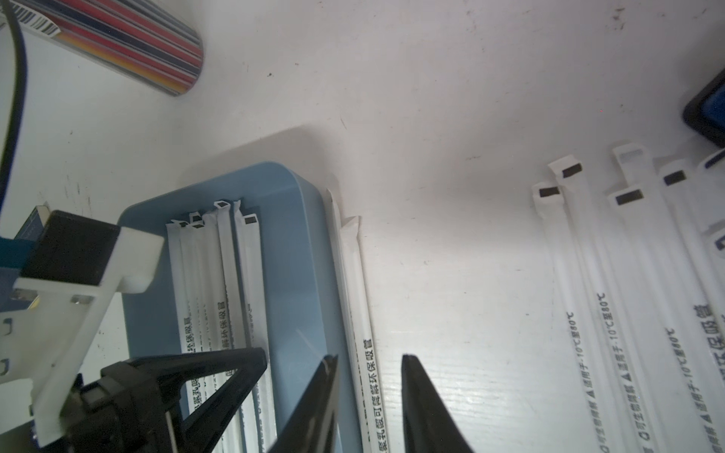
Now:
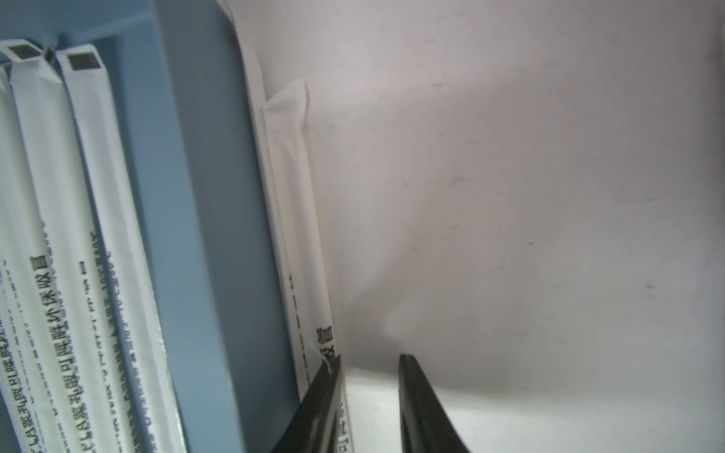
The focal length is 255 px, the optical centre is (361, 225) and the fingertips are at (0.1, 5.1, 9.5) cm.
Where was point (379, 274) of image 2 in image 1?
[392, 311]
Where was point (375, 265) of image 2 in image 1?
[390, 306]
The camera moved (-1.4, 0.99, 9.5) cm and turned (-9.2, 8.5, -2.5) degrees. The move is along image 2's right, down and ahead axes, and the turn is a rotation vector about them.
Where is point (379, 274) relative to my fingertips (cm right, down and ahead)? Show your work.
Same point in image 1: (392, 311)
Lens distortion: small
With the camera's turn undone = (392, 311) rotated by (9.2, -8.5, 2.5) degrees = (351, 267)
Disparity in x = 351 − 379 = -28 px
Pixels from centre = 351 − 361 = -10 px
Depth = (focal length × move right − pixels from centre × move ahead) / disparity = (255 × (-1.4) − (-10) × 9.5) / (-28) = (-357 − (-95)) / (-28) = -262 / (-28) = 9.4 cm
Right of the camera = (x − centre x) × depth / focal length = (379 − 361) × 9.4 / 255 = 0.7 cm
Down from the camera = (y − centre y) × depth / focal length = (274 − 225) × 9.4 / 255 = 1.8 cm
Offset = (right, down, depth) − fingertips = (0.7, 1.8, 9.4) − (0.1, 5.1, 9.5) = (0.6, -3.3, -0.1) cm
Between the fingers? no
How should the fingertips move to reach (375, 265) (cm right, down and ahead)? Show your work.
Same point in image 1: (390, 306)
Lens distortion: small
With the camera's turn undone = (390, 306) rotated by (9.2, -8.5, 2.5) degrees = (349, 263)
Disparity in x = 349 − 375 = -26 px
Pixels from centre = 349 − 361 = -12 px
Depth = (focal length × move right − pixels from centre × move ahead) / disparity = (255 × (-1.4) − (-12) × 9.5) / (-26) = (-357 − (-114)) / (-26) = -243 / (-26) = 9.3 cm
Right of the camera = (x − centre x) × depth / focal length = (375 − 361) × 9.3 / 255 = 0.5 cm
Down from the camera = (y − centre y) × depth / focal length = (265 − 225) × 9.3 / 255 = 1.5 cm
Offset = (right, down, depth) − fingertips = (0.5, 1.5, 9.3) − (0.1, 5.1, 9.5) = (0.4, -3.6, -0.2) cm
Between the fingers? no
